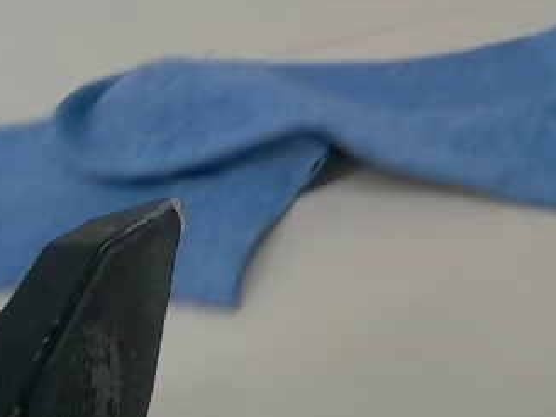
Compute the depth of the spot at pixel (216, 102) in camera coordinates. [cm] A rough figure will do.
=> 23
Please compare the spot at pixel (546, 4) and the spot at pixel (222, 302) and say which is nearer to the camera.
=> spot at pixel (222, 302)
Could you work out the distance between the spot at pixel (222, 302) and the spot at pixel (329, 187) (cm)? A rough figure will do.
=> 5
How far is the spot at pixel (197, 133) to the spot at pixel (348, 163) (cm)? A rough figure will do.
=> 5
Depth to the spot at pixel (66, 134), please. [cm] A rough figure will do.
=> 23
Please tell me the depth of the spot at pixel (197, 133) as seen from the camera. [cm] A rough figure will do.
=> 22
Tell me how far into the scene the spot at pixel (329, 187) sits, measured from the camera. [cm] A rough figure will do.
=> 21
